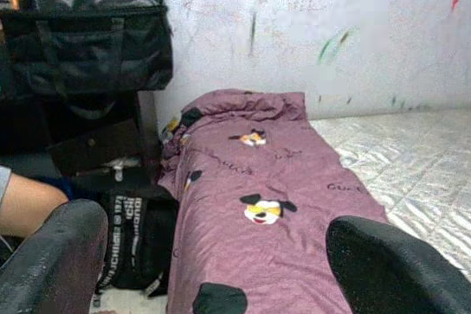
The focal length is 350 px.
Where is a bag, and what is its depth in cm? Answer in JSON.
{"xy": [143, 214], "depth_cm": 112.5}
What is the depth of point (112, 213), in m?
1.14
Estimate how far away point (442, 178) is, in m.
0.93
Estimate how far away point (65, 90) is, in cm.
96.5
